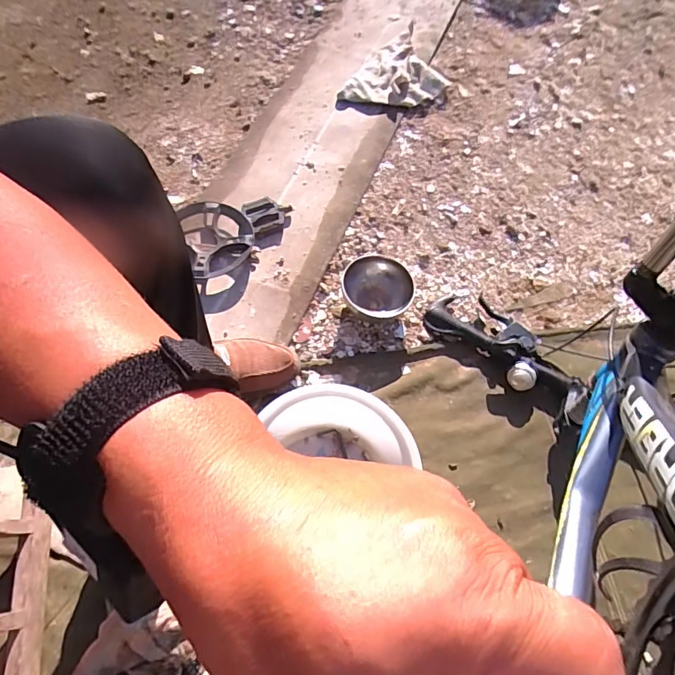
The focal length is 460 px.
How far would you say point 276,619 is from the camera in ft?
0.363

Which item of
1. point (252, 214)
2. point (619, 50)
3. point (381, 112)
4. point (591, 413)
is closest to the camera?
point (591, 413)

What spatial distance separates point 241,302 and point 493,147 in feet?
2.139

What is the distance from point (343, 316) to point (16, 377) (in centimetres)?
69.0

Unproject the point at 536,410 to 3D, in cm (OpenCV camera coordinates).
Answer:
(32.8, 12.0, 75.5)

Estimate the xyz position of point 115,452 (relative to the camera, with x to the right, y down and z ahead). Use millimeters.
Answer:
(-67, 35, 138)

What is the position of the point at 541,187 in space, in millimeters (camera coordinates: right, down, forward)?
(436, -321, 979)

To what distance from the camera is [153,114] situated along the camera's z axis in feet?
3.582

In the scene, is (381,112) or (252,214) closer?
(252,214)

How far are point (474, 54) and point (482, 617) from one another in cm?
128.4

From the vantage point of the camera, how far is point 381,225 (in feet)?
3.019

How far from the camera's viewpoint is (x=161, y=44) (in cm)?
120.9

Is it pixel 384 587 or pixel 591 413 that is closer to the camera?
pixel 384 587

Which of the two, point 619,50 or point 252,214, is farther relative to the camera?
point 619,50

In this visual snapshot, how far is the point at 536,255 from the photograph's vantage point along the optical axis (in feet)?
2.978

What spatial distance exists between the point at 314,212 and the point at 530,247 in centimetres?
43.7

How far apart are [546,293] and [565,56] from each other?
2.179 ft

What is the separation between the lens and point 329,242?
898mm

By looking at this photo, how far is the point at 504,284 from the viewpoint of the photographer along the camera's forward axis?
2.894 ft

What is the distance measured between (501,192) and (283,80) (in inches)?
23.02

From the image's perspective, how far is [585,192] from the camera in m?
0.975

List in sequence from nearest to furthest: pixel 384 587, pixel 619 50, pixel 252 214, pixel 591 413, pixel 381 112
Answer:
pixel 384 587, pixel 591 413, pixel 252 214, pixel 381 112, pixel 619 50

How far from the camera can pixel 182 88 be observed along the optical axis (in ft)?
3.644
